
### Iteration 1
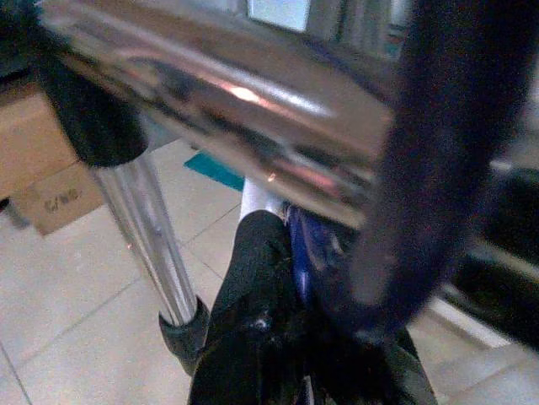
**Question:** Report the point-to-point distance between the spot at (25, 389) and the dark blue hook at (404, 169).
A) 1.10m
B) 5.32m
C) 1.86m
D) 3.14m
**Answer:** A


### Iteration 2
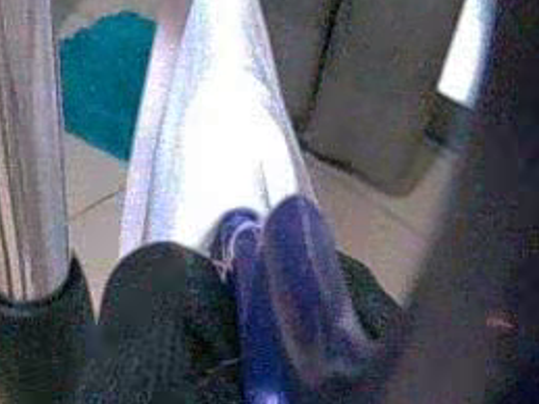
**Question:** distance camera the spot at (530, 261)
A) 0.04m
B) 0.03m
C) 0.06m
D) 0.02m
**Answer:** C

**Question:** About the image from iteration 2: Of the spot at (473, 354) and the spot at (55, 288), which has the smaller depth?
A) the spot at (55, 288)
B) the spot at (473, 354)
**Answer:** B

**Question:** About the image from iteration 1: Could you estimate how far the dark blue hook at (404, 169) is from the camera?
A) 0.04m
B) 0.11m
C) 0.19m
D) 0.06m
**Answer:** D

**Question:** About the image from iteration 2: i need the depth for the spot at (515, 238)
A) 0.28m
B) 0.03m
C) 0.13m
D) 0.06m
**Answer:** D

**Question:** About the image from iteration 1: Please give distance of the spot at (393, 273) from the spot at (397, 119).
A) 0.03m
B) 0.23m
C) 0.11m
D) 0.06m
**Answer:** A

